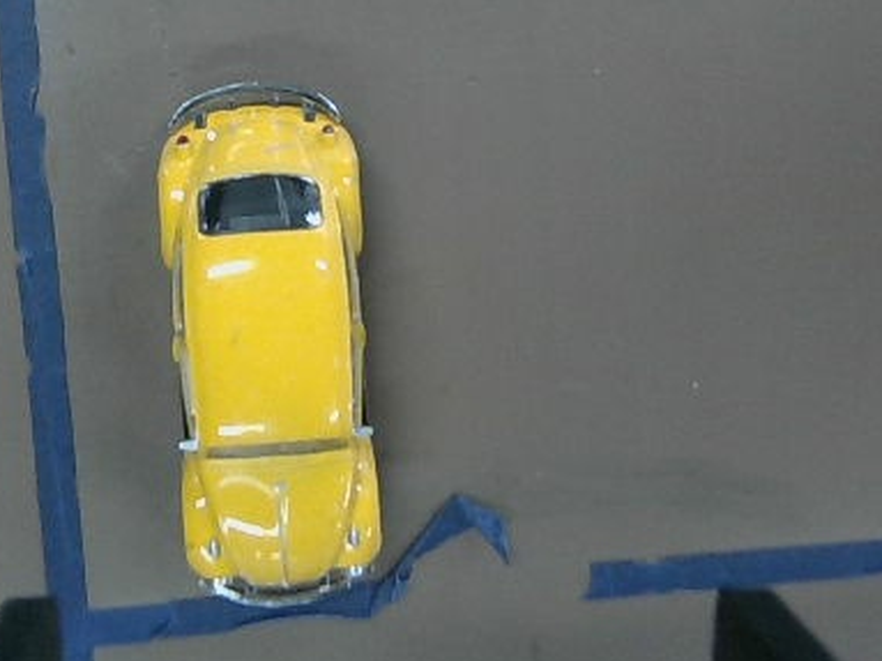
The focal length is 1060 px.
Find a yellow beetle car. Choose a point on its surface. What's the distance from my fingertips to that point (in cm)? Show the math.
Where the fingertips would meet: pixel (382, 625), depth ≈ 16.0 cm
Yellow beetle car: pixel (259, 164), depth ≈ 24.0 cm
Forward = object depth − fingertip depth = 24.0 − 16.0 = 8.0 cm
Right of the fingertips ≈ -2.2 cm
Down from the fingertips ≈ -7.4 cm
Straight-line distance = √(forward² + right² + down²) = √(8.0² + (-2.2)² + (-7.4)²) = 11.1 cm
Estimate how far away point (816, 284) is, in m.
0.276
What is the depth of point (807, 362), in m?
0.278
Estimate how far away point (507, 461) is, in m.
0.278
